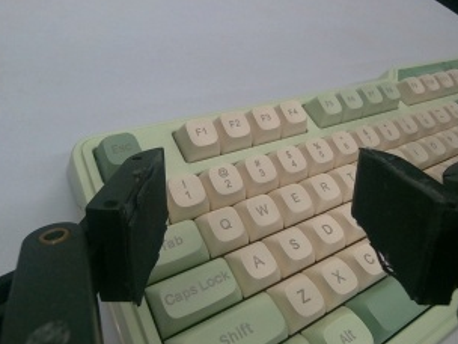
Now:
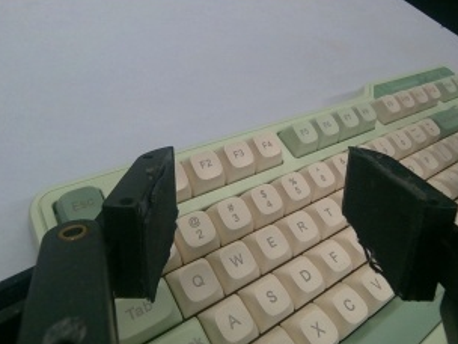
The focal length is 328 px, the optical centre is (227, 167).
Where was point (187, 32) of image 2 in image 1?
[216, 16]
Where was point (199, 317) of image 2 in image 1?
[226, 256]
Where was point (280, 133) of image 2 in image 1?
[306, 104]
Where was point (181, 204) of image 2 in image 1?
[210, 159]
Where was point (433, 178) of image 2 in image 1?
[456, 157]
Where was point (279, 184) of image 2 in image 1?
[304, 148]
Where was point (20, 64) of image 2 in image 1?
[60, 36]
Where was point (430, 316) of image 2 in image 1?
hidden
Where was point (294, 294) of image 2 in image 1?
[316, 246]
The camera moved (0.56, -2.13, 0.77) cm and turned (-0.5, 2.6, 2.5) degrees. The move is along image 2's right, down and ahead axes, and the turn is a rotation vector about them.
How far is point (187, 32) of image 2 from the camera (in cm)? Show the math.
In image 1: (216, 16)
Lens distortion: small
With the camera's turn undone = (216, 16) rotated by (0.5, -2.6, -2.5) degrees = (194, 13)
Shift in y = 13 - 32 = -19 px
Pixels from centre = 13 - 167 = -154 px
Depth = (focal length * move down - pixels from centre * move ahead) / shift = (328 * (-2.13) - (-154) * 0.77) / (-19) = (-698.64 - (-118.58)) / (-19) = -580.06 / (-19) = 30.5 cm
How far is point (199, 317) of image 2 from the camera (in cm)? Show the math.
In image 1: (226, 256)
Lens distortion: small
With the camera's turn undone = (226, 256) rotated by (0.5, -2.6, -2.5) degrees = (215, 253)
Shift in y = 253 - 317 = -64 px
Pixels from centre = 253 - 167 = 86 px
Depth = (focal length * move down - pixels from centre * move ahead) / shift = (328 * (-2.13) - 86 * 0.77) / (-64) = (-698.64 - 66.22) / (-64) = -764.86 / (-64) = 12.0 cm
